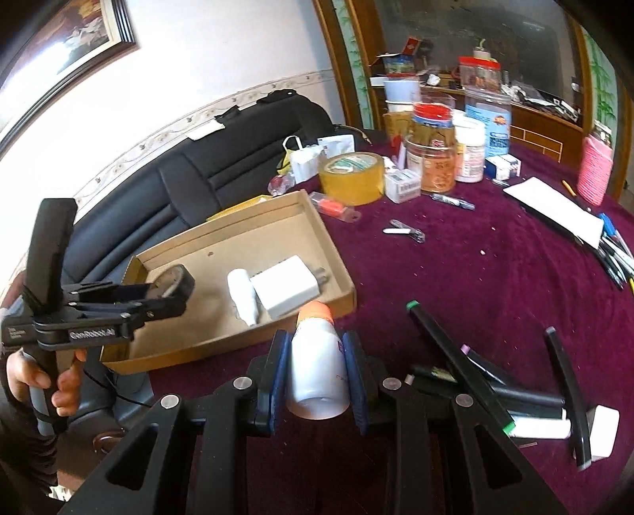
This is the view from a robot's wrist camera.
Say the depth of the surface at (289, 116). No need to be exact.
117 cm
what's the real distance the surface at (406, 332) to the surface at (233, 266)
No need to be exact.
23 cm
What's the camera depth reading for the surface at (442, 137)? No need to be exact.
27 cm
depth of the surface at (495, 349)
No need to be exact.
16 cm
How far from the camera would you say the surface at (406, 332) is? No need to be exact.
20 cm
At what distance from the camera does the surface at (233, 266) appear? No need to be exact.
31 cm
